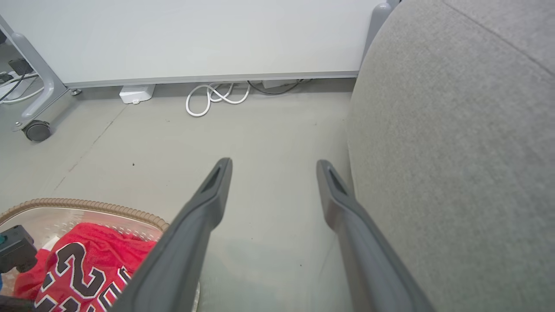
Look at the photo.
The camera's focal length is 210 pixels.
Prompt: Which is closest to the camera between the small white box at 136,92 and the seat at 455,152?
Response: The seat

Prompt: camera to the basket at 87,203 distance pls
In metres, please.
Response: 0.267 m

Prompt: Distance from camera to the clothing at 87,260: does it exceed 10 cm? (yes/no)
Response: Yes

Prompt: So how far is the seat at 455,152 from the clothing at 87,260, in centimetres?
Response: 42.0 cm

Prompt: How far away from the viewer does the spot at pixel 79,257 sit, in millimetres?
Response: 273 mm

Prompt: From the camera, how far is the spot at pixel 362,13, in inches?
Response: 18.7 in

